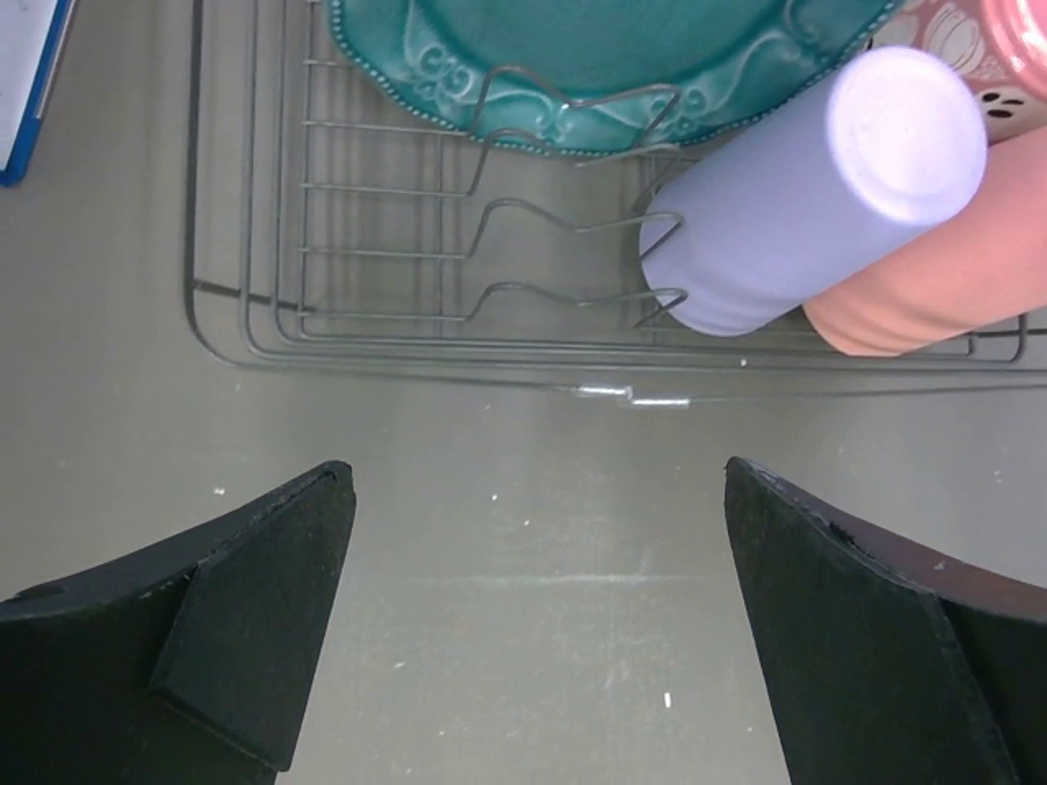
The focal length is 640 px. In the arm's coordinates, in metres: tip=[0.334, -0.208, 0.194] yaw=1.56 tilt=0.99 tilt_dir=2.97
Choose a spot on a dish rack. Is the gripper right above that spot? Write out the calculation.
Dish rack: pixel (395, 246)
Spot straight below the gripper: (457, 465)
Error right in the image ≈ -0.033 m
Error up in the image ≈ 0.110 m
Image right, in the arm's axes = (cos(yaw), sin(yaw)) = (cos(1.56), sin(1.56)) = (0.011, 1.000)
Image up, in the arm's axes = (-sin(yaw), cos(yaw)) = (-1.000, 0.011)
Move = error right · image right + error up · image up = -0.033 · (0.011, 1.000) + 0.110 · (-1.000, 0.011) = (-0.110, -0.032) m
New position = tip + move = (0.334, -0.208) + (-0.110, -0.032) = (0.224, -0.240) m
Distance to move = √((-0.110)² + (-0.032)²) = 0.115 m
Lined up (within 0.02 m)? 0.115 ≥ 0.02, so no
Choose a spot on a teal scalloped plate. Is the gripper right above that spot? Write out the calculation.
Teal scalloped plate: pixel (740, 58)
Spot straight below the gripper: (457, 465)
Error right in the image ≈ 0.107 m
Error up in the image ≈ 0.171 m
Image right, in the arm's axes = (cos(yaw), sin(yaw)) = (cos(1.56), sin(1.56)) = (0.011, 1.000)
Image up, in the arm's axes = (-sin(yaw), cos(yaw)) = (-1.000, 0.011)
Move = error right · image right + error up · image up = 0.107 · (0.011, 1.000) + 0.171 · (-1.000, 0.011) = (-0.170, 0.109) m
New position = tip + move = (0.334, -0.208) + (-0.170, 0.109) = (0.164, -0.099) m
Distance to move = √((-0.170)² + 0.109²) = 0.202 m
Lined up (within 0.02 m)? 0.202 ≥ 0.02, so no
